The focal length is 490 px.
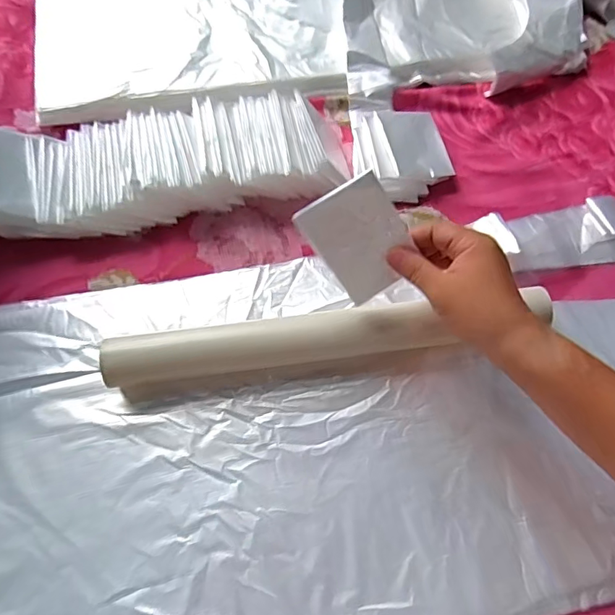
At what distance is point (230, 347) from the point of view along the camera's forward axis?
1.349 ft

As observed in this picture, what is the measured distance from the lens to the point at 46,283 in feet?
1.468

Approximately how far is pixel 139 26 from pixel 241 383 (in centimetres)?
40.8

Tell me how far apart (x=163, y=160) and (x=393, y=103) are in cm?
25.0

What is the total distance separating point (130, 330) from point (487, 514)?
0.325m

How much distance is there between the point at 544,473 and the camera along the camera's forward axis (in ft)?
1.239

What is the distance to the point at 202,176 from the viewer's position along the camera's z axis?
0.435m

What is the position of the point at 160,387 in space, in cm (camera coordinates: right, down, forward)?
(-11.6, 6.3, 40.2)

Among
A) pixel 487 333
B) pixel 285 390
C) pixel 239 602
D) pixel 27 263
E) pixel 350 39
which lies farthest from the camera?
pixel 350 39

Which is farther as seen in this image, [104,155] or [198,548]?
[104,155]

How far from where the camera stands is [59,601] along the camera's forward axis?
356 mm

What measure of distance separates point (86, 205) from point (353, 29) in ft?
1.099

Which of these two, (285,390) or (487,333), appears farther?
(285,390)

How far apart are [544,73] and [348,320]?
0.376m

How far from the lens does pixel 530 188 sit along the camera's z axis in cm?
47.4

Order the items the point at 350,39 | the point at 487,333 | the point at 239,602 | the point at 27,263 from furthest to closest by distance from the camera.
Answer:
the point at 350,39 > the point at 27,263 > the point at 239,602 > the point at 487,333

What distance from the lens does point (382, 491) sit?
0.376 meters

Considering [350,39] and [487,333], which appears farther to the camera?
[350,39]

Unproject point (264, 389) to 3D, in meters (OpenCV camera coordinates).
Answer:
(-0.034, 0.067, 0.406)

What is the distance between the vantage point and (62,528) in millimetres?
373

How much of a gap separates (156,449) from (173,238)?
0.621 ft

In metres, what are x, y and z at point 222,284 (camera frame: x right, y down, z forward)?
(-0.074, -0.021, 0.442)

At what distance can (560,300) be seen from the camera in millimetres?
429
